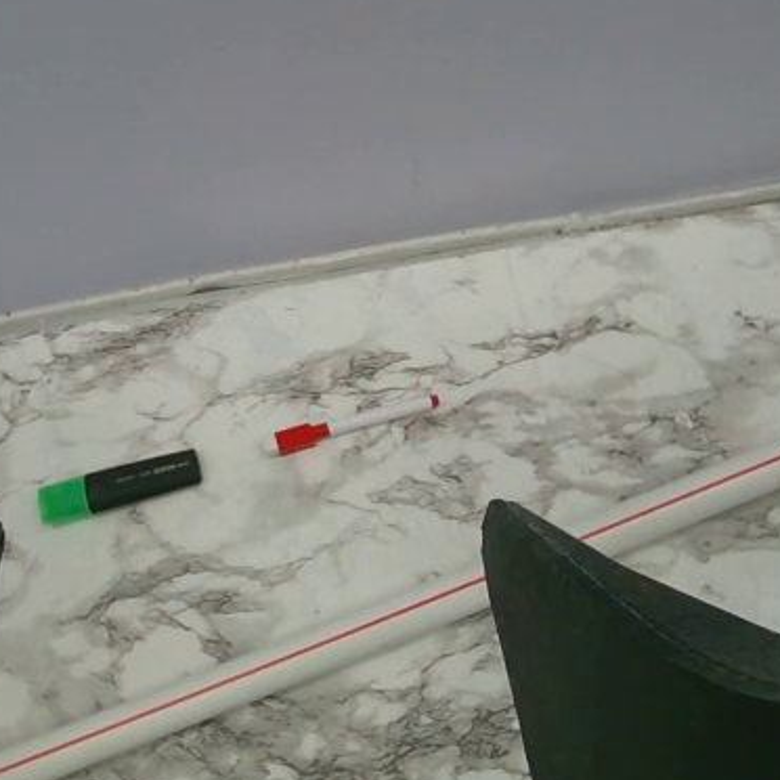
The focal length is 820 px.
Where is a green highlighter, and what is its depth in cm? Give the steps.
Pixel: (87, 495)
Edges: (41, 508), (198, 464)
Size in the image = sqrt((198 - 41)^2 + (508 - 464)^2) = 163 px
True size ≈ 10.4 cm
Distance = focal length * true size / size in the image = 820 * 10.4 / 163 = 52.3 cm
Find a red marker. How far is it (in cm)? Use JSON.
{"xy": [300, 437], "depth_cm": 51.7}
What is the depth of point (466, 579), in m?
0.47
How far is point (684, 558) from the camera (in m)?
0.45
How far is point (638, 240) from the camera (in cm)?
54.3
